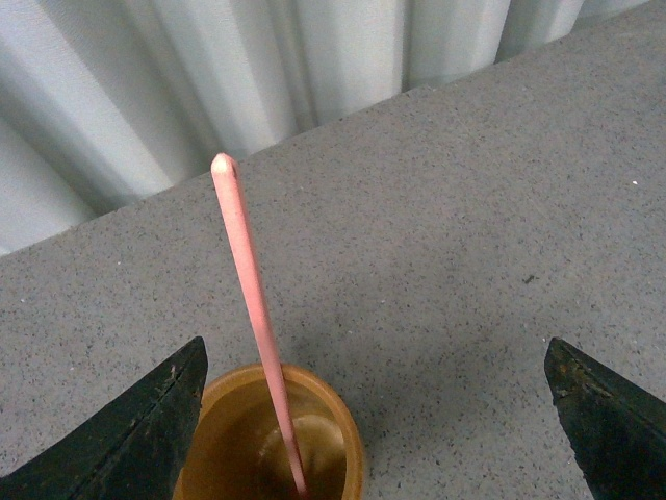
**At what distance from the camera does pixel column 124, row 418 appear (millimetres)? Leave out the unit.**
71

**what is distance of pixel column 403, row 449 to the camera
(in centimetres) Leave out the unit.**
27.5

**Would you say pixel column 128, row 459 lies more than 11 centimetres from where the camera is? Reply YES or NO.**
NO.

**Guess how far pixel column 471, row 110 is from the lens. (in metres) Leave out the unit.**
0.413

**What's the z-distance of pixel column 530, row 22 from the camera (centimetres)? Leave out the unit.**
45.4

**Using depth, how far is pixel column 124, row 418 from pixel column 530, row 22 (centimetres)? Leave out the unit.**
54.1

